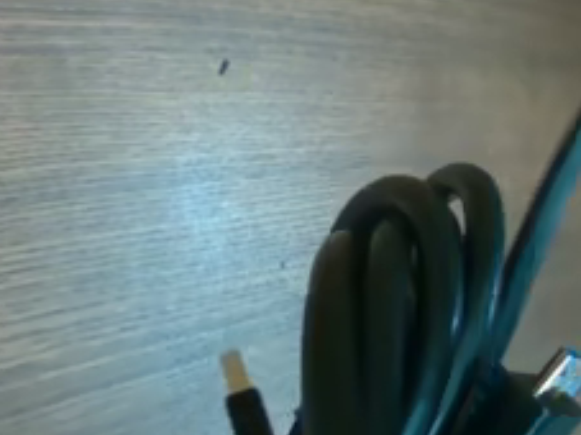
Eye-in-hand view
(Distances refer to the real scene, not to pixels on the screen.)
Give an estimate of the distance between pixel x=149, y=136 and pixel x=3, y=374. 9.8cm.
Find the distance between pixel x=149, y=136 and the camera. 30.7cm.
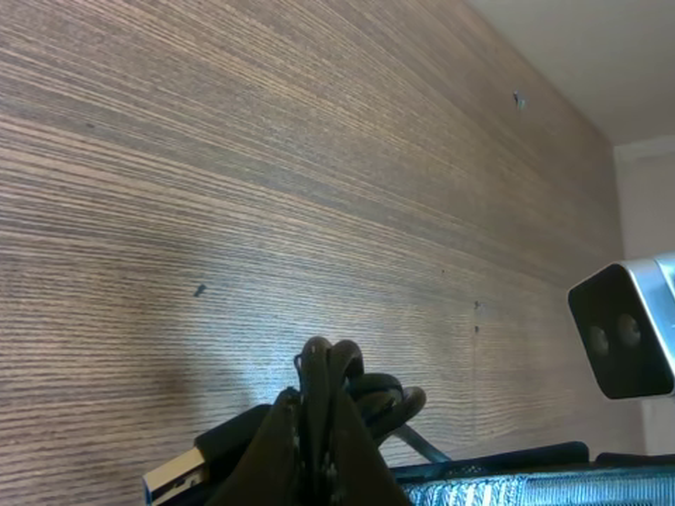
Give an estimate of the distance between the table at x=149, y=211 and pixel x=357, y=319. 13.5cm.
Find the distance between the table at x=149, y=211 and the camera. 18.8cm.
